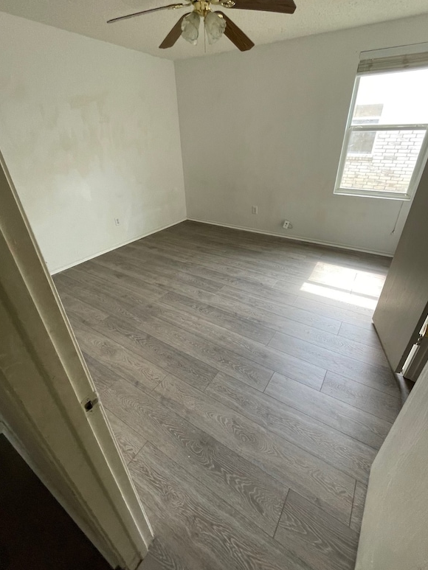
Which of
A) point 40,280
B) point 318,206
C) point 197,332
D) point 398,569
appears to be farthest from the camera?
point 318,206

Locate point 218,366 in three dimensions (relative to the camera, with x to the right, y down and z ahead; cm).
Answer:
(4, 55, 173)

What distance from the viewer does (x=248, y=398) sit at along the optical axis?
4.98ft

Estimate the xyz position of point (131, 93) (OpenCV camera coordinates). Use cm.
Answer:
(-103, -244, 310)

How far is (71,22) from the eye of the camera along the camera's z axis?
86.8 inches

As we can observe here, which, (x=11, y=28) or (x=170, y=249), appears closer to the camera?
(x=11, y=28)

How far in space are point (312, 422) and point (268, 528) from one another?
52 cm

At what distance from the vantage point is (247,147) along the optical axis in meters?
3.47

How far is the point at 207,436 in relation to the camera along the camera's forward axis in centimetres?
134

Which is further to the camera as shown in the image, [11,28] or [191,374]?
[11,28]

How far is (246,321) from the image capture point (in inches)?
83.7

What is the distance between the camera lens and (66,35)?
2.38m

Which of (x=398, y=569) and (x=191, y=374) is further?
(x=191, y=374)

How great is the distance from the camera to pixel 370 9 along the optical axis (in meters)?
1.99

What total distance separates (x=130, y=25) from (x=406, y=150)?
10.1 ft

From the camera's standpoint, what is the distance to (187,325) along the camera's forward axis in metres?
2.11

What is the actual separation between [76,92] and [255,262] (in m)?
2.68

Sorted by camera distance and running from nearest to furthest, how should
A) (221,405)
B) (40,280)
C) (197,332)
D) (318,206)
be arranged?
(40,280) < (221,405) < (197,332) < (318,206)

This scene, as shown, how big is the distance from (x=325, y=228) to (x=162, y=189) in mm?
2552

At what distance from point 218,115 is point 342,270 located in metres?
2.77

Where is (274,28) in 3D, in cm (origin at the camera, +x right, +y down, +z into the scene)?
(61, -258, 238)

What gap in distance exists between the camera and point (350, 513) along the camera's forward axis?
1.05m

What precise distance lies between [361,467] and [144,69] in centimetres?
445
